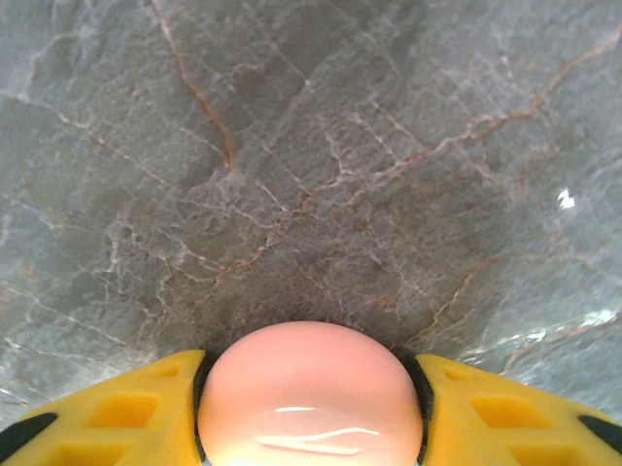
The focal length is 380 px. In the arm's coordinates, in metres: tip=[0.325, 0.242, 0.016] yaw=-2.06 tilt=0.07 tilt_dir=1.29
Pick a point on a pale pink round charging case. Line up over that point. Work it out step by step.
Pale pink round charging case: at (311, 375)
Going straight down, the gripper lands at: (316, 372)
Offset right in the picture ~ 0.000 m
Offset up in the picture ~ 0.016 m
Picture right, in the arm's axes = (cos(yaw), sin(yaw)) = (cos(-2.06), sin(-2.06)) = (-0.470, -0.883)
Picture up, in the arm's axes = (-sin(yaw), cos(yaw)) = (0.883, -0.470)
Move = offset right * picture right + offset up * picture up = 0.000 * (-0.470, -0.883) + 0.016 * (0.883, -0.470) = (0.014, -0.008) m
Target = tip + move = (0.325, 0.242) + (0.014, -0.008) = (0.339, 0.234) m
Length of the move = sqrt(0.014**2 + (-0.008)**2) = 0.016 m
Lined up before moving (within 0.02 m)? 0.016 < 0.02, so yes
